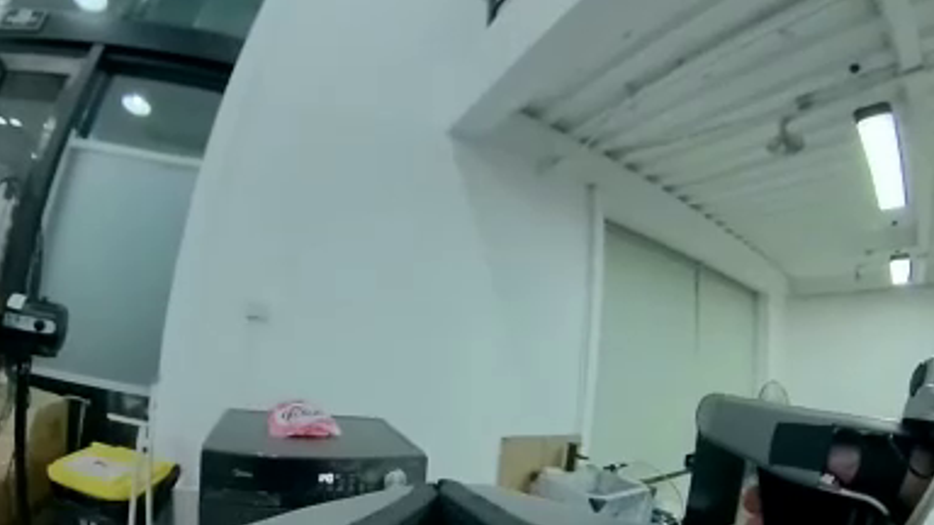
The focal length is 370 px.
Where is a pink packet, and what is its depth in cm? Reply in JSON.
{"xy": [300, 421], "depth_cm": 106.1}
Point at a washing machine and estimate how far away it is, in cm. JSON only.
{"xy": [312, 467], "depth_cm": 84.1}
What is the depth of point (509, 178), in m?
2.116
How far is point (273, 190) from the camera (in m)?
1.554
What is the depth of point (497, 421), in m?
1.978
